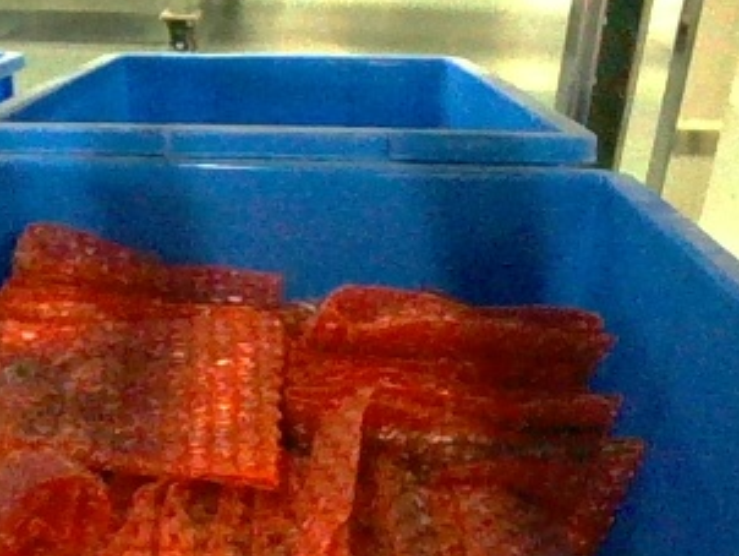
[request] Which is closest to the camera between the spot at (111, 69) and the spot at (189, 461)?
[reply] the spot at (189, 461)
[request] Which is at a greater distance from the camera, the spot at (659, 312) or the spot at (493, 263)?
[reply] the spot at (493, 263)
[request] Which lies at a shorter distance from the camera: the spot at (201, 478) or the spot at (145, 353)?
[reply] the spot at (201, 478)
[request] Could you tell me how far apart the spot at (145, 353) and the spot at (493, 263) really are (centimeters)?
[reply] 20.7 cm
